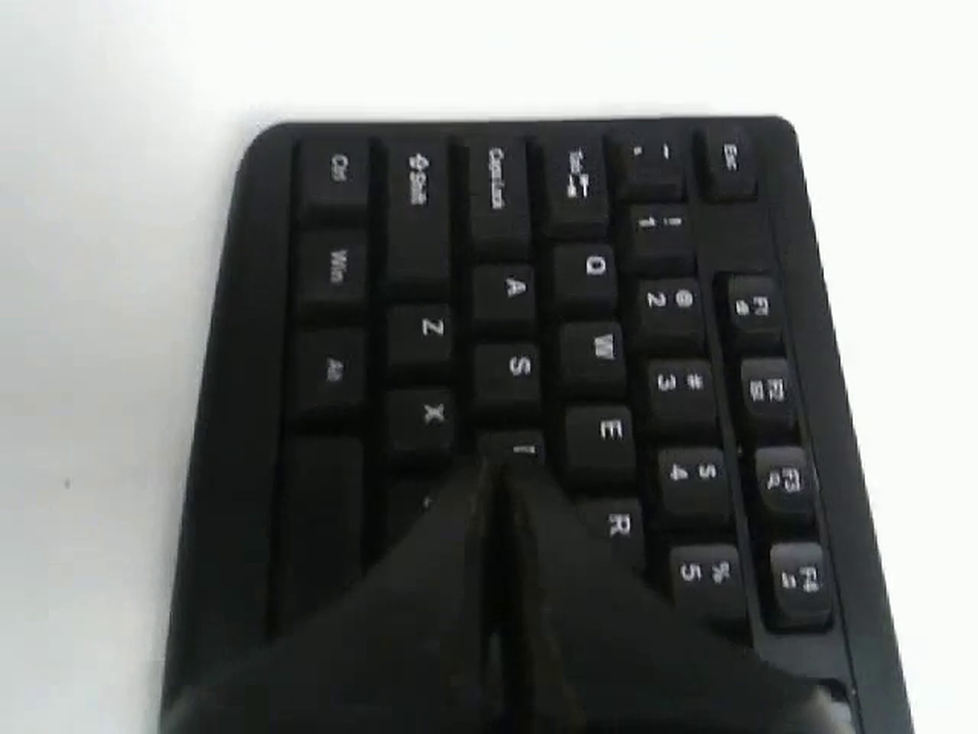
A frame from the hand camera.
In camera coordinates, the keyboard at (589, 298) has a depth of 0.172 m.
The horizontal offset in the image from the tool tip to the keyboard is 0.022 m right.
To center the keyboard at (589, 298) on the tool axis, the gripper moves 0.022 m right and 0.021 m up.
